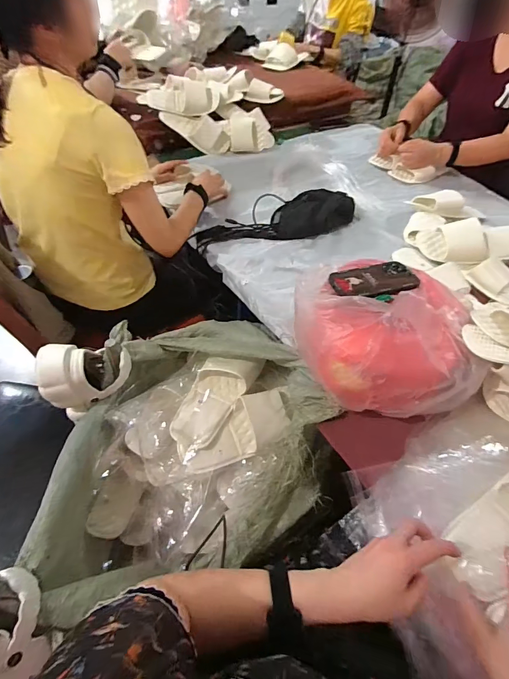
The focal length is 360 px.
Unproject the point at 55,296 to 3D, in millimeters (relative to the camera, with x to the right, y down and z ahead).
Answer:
(-534, -113, 968)

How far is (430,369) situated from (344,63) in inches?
84.68

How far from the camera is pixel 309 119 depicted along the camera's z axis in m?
1.512

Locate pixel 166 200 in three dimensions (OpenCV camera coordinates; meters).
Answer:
(-0.252, -0.399, 1.048)

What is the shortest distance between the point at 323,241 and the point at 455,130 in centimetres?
94.8

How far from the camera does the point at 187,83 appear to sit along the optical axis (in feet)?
4.164

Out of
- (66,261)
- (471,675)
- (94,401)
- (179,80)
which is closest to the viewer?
(471,675)

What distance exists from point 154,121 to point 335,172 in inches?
25.37

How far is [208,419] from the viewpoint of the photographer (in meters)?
0.685

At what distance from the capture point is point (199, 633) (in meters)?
0.363

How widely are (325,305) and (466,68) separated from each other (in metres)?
1.388

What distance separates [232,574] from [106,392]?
40.6 cm

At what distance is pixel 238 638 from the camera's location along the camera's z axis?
1.198 ft

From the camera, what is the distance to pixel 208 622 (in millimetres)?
369

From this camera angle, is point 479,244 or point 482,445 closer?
point 482,445

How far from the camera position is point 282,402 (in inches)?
28.23

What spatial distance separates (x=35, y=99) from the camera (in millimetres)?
722

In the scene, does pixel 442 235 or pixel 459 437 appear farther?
pixel 442 235

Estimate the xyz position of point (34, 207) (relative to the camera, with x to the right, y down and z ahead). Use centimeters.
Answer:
(-47.8, -28.7, 79.3)

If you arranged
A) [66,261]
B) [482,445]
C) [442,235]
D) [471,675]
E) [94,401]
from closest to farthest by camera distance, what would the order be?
1. [471,675]
2. [482,445]
3. [94,401]
4. [66,261]
5. [442,235]

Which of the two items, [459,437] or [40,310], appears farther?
[40,310]

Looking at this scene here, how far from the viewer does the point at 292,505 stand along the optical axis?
65.3 centimetres

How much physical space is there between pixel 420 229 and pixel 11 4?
0.995 meters
